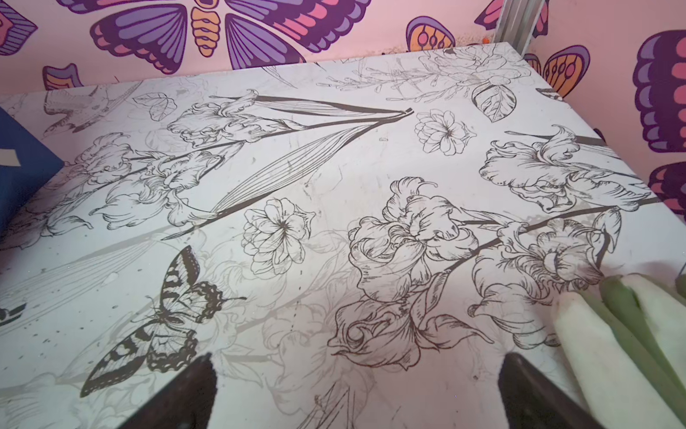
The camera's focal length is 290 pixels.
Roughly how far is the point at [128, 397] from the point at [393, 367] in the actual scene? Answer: 14.5 centimetres
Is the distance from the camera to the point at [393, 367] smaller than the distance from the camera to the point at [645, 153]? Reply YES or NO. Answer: YES
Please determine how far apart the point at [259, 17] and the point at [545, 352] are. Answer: 42.5 centimetres
